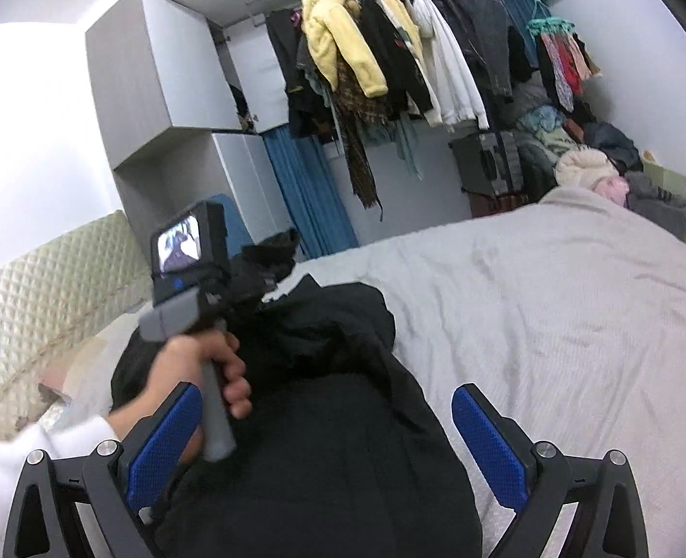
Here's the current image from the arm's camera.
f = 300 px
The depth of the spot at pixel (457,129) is 76in.
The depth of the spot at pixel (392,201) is 90in.
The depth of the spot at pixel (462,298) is 19in.
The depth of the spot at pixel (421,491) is 7in.
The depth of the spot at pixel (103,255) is 40in.
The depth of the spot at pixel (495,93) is 44in.
